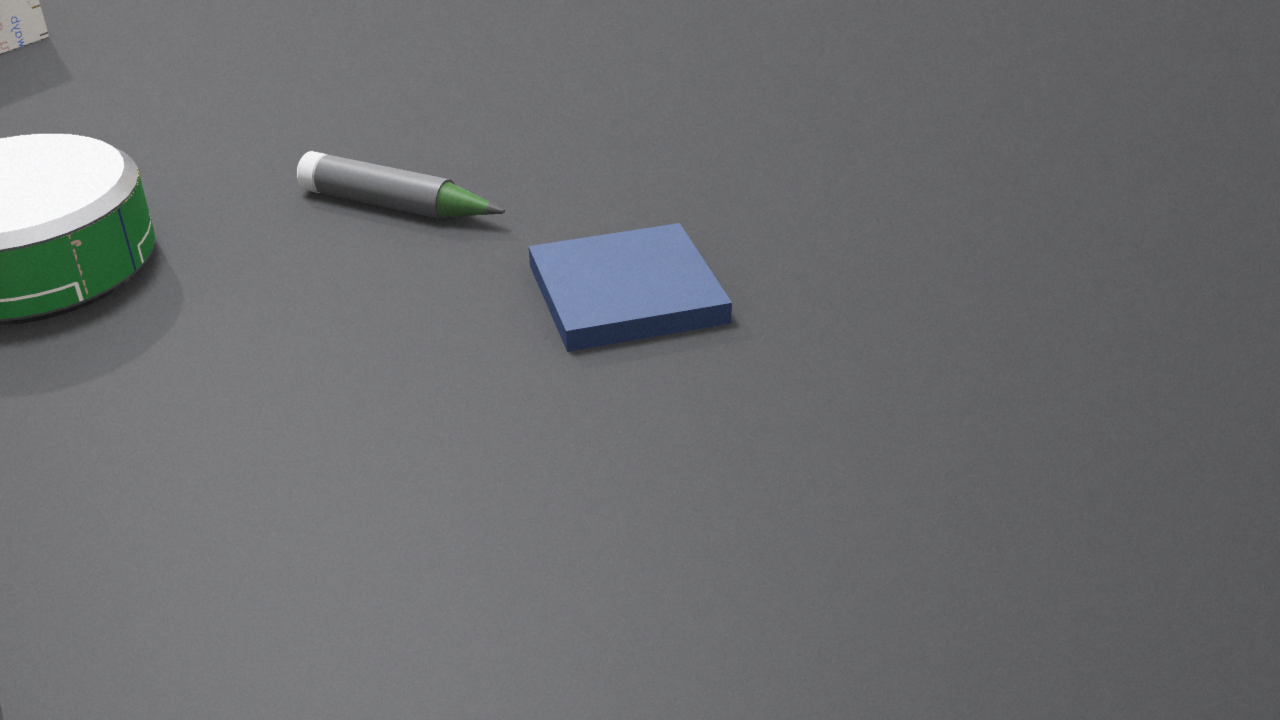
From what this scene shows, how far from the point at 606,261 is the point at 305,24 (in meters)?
0.305

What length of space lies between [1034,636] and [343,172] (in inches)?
12.31

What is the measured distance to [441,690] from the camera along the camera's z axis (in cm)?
30.2

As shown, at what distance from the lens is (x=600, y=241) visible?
1.507 feet

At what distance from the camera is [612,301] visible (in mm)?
426

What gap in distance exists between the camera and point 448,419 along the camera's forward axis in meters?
0.388

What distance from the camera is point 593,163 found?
0.529 meters

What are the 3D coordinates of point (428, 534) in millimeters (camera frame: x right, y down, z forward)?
(-58, 48, 347)

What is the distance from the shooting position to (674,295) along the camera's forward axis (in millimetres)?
429

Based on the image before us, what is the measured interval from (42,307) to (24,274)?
0.014 meters

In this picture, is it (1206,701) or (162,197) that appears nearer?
(1206,701)

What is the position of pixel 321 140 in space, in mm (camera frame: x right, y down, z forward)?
(-138, -95, 549)

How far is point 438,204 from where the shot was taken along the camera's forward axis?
1.581ft

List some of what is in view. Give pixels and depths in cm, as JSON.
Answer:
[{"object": "marker", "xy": [389, 187], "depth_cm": 48.7}]

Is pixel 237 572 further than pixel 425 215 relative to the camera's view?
No

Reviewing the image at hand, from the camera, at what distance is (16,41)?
63.7 centimetres

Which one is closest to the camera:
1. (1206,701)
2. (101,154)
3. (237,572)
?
(1206,701)

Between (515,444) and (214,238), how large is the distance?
17.6cm
